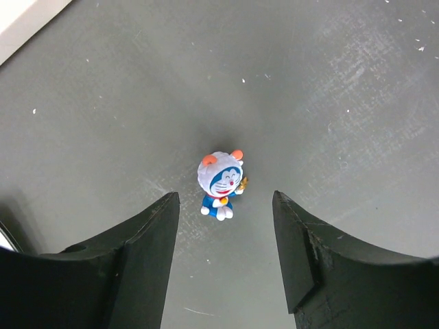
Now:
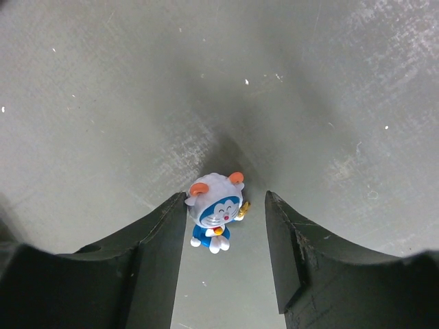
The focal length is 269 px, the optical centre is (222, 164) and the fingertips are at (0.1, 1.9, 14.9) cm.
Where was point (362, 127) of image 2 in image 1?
[330, 111]
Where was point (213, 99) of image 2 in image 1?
[218, 95]
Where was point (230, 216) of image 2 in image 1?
[234, 183]
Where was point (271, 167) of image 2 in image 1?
[264, 147]
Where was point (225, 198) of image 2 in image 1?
[230, 167]
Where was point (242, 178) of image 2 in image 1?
[241, 155]
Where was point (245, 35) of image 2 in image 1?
[241, 47]
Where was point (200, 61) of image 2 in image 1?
[208, 66]
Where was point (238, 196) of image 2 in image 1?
[239, 168]
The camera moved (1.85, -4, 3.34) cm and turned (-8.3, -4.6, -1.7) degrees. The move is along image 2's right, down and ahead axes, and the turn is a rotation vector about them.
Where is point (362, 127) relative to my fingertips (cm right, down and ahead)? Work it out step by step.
Match in image 1: (330, 111)
Lens distortion: small
Without the rotation = (330, 111) rotated by (8.3, 4.6, 1.7) degrees = (363, 70)
Disparity in y = 70 - 127 = -57 px
Pixels from centre = 70 - 164 = -94 px
Depth = (focal length * move down - pixels from centre * move ahead) / disparity = (269 * (-4) - (-94) * 3.34) / (-57) = (-1076 - (-313.96)) / (-57) = -762.04 / (-57) = 13.4 cm
Right of the camera = (x - centre x) * depth / focal length = (362 - 222) * 13.4 / 269 = 7.0 cm
Down from the camera = (y - centre y) * depth / focal length = (127 - 164) * 13.4 / 269 = -1.8 cm
Offset = (right, down, depth) - fingertips = (7.0, -1.8, 13.4) - (0.1, 1.9, 14.9) = (6.9, -3.7, -1.5) cm
Is that point where the fingertips would close? no
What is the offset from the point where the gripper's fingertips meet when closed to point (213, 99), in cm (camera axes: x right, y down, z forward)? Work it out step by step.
Match in image 1: (218, 95)
Lens distortion: small
Without the rotation = (218, 95) rotated by (8.3, 4.6, 1.7) degrees = (243, 52)
Disparity in y = 52 - 99 = -47 px
Pixels from centre = 52 - 164 = -112 px
Depth = (focal length * move down - pixels from centre * move ahead) / disparity = (269 * (-4) - (-112) * 3.34) / (-47) = (-1076 - (-374.08)) / (-47) = -701.92 / (-47) = 14.9 cm
Right of the camera = (x - centre x) * depth / focal length = (213 - 222) * 14.9 / 269 = -0.5 cm
Down from the camera = (y - centre y) * depth / focal length = (99 - 164) * 14.9 / 269 = -3.6 cm
Offset = (right, down, depth) - fingertips = (-0.5, -3.6, 14.9) - (0.1, 1.9, 14.9) = (-0.6, -5.5, 0.0) cm
Is that point where the fingertips would close? no
